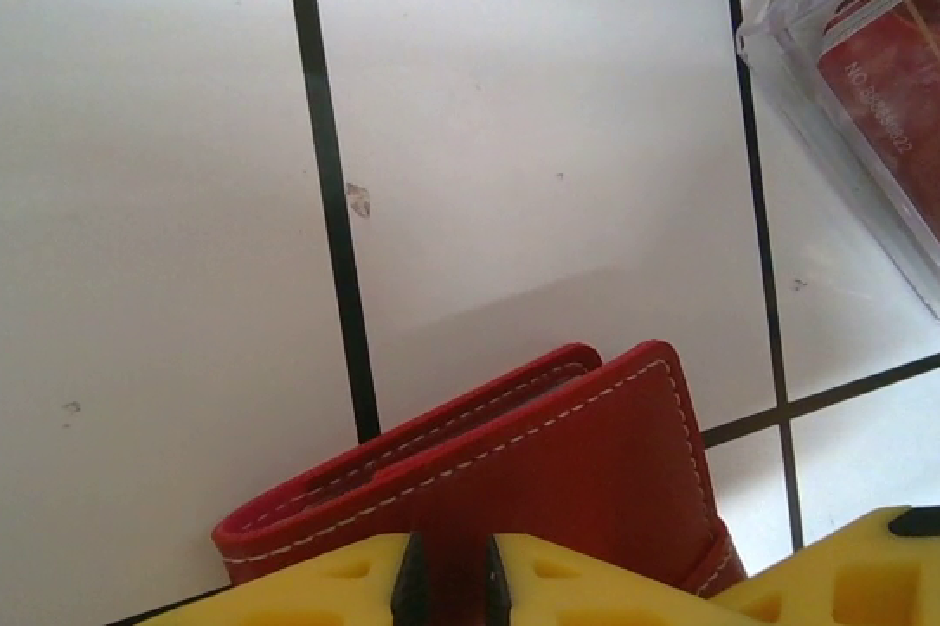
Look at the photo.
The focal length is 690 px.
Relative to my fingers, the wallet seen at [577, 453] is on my right.
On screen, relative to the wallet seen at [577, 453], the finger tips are lower.
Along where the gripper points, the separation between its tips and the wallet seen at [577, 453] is 1.7 centimeters.
